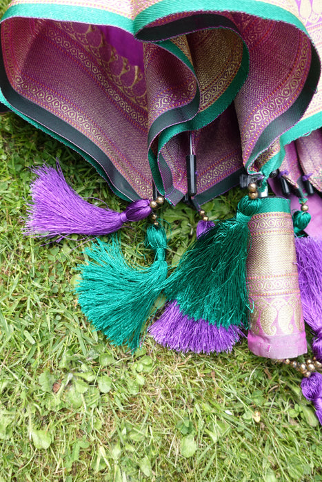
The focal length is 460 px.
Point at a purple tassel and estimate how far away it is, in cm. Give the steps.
Location: (192, 328)
Edges: (195, 352), (198, 223)
Size in the image = sqrt((198 - 195)^2 + (352 - 223)^2) = 129 px
True size ≈ 10.3 cm
Distance = focal length * true size / size in the image = 460 * 10.3 / 129 = 36.7 cm
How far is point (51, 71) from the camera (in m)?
0.339
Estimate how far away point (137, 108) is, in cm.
37.1
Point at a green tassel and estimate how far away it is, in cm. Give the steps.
Location: (216, 272)
Edges: (198, 319), (245, 196)
Size in the image = sqrt((245 - 198)^2 + (319 - 196)^2) = 132 px
True size ≈ 10.1 cm
Distance = focal length * true size / size in the image = 460 * 10.1 / 132 = 35.2 cm
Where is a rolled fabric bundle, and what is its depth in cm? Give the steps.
Location: (274, 284)
Edges: (270, 197), (278, 357)
Size in the image = sqrt((278 - 270)^2 + (357 - 197)^2) = 160 px
True size ≈ 12.1 cm
Distance = focal length * true size / size in the image = 460 * 12.1 / 160 = 34.8 cm
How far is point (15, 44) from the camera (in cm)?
32.1
